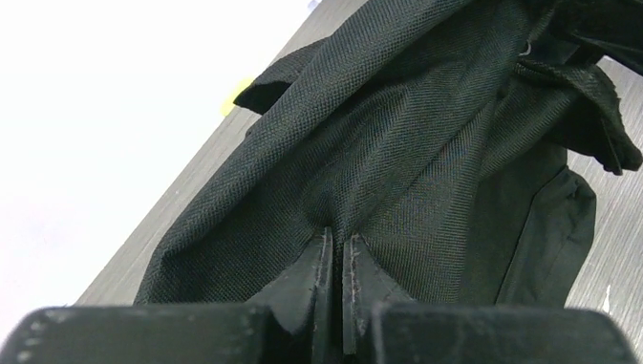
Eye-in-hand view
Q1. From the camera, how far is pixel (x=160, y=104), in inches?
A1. Approximately 23.3 inches

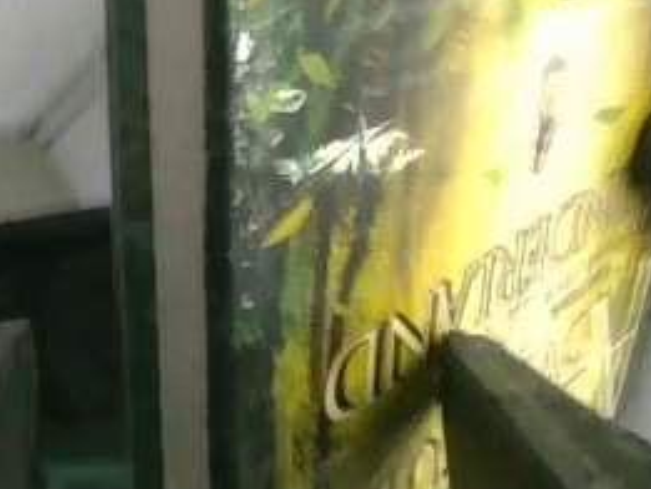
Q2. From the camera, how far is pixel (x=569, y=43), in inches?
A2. Approximately 6.3 inches

